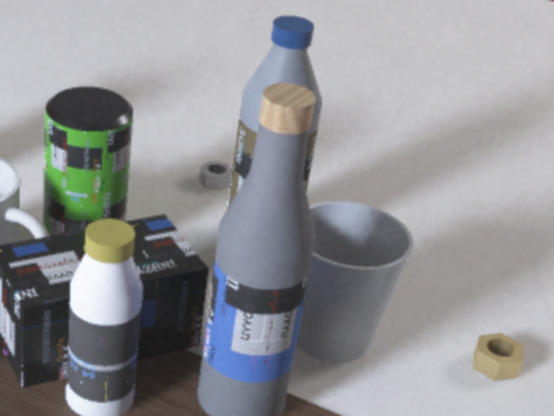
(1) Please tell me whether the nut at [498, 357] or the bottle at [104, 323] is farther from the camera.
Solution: nut
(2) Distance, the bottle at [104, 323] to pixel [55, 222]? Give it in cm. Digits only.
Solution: 19.9
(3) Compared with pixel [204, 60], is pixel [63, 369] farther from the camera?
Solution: No.
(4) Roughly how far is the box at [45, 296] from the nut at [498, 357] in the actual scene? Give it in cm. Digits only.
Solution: 32.8
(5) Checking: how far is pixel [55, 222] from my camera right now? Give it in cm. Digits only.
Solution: 89.4
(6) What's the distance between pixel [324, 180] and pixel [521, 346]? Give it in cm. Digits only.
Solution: 27.0
